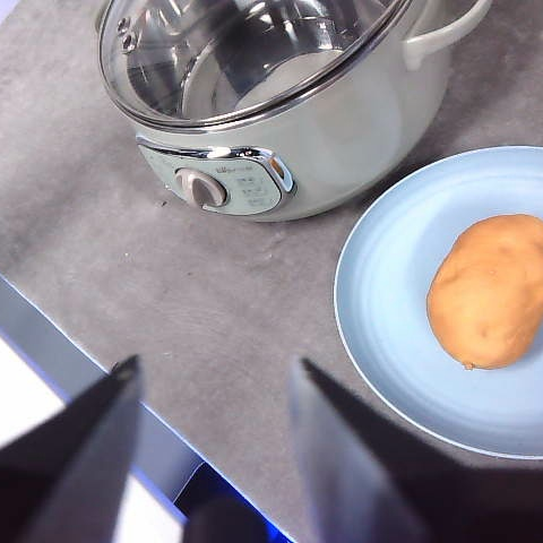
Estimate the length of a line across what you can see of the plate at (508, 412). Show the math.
Real size ≈ 19.1 cm
Opposite edges: (451, 157), (451, 442)
Size in pixels = 442 - 157 = 285 px
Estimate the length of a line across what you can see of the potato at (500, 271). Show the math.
Real size ≈ 9.2 cm
Opposite edges: (458, 360), (528, 215)
Size in pixels = √((528 - 458)² + (360 - 215)²) = 161 px
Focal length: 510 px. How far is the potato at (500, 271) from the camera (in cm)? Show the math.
Distance from the camera = focal length · real size / size in pixels = 510 · 9.2 / 161 = 29.1 cm
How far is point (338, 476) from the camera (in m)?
0.096
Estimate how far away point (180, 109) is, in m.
0.429
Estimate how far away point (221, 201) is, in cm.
36.6
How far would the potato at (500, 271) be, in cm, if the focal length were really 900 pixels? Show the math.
Distance from the camera = focal length · real size / size in pixels = 900 · 9.2 / 161 = 51.4 cm
